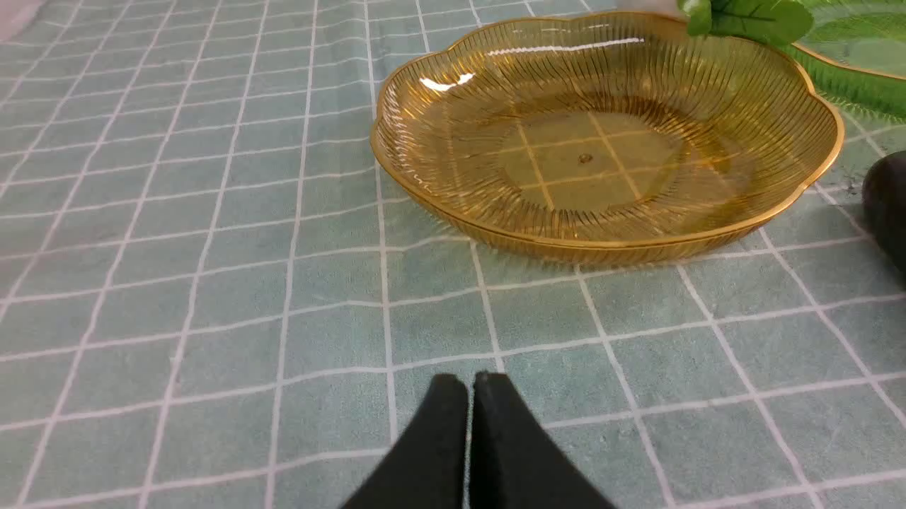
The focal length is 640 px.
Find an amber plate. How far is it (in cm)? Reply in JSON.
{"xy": [581, 141], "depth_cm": 39.8}
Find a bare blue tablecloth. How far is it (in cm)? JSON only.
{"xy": [177, 248], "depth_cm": 35.1}
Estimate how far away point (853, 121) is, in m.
0.385
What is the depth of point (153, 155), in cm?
42.6
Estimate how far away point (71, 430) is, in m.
0.267
